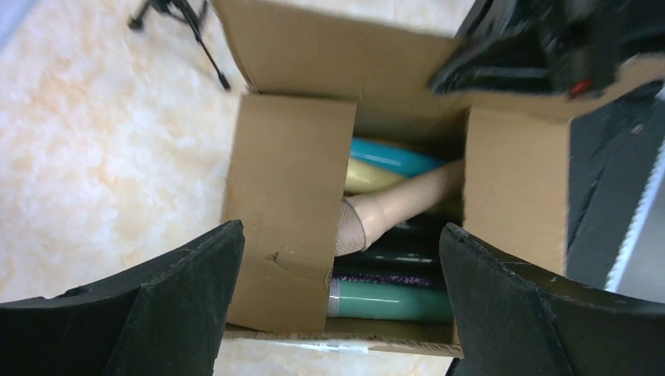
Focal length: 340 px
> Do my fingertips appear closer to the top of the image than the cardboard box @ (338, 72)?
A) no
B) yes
A
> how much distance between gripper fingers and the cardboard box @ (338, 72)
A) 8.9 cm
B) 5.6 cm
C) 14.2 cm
C
